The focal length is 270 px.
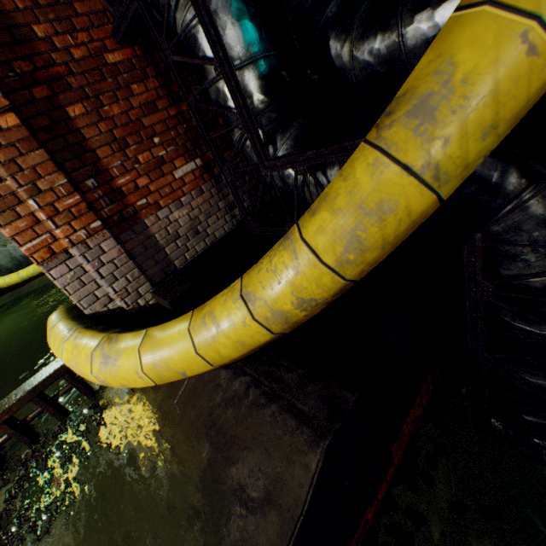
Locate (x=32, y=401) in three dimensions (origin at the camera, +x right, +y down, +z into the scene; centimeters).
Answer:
(-236, 126, 268)

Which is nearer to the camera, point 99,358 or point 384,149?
point 384,149

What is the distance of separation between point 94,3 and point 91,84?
66 centimetres

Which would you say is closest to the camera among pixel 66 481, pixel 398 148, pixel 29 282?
pixel 398 148

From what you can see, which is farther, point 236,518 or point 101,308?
point 101,308

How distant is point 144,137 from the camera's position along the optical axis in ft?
9.07

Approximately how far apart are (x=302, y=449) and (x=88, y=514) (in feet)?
6.60

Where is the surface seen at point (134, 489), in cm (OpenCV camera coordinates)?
(-104, 163, 205)

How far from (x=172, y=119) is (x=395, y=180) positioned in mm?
2761

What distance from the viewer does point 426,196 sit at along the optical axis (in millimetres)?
1043

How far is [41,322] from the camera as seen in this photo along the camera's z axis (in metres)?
6.55

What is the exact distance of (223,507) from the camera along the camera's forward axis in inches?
65.7

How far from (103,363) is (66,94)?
7.46ft

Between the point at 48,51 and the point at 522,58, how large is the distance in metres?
3.15

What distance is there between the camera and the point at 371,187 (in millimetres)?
1070

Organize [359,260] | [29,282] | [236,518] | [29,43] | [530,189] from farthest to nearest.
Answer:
[29,282]
[29,43]
[236,518]
[530,189]
[359,260]

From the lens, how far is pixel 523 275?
1.45m

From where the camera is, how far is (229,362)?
5.62 ft

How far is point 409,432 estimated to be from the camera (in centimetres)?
259

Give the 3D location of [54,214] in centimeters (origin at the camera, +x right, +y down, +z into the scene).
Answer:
(-185, -49, 231)

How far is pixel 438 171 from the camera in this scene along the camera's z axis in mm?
994

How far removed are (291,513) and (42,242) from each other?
2795 millimetres

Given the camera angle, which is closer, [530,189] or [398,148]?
[398,148]
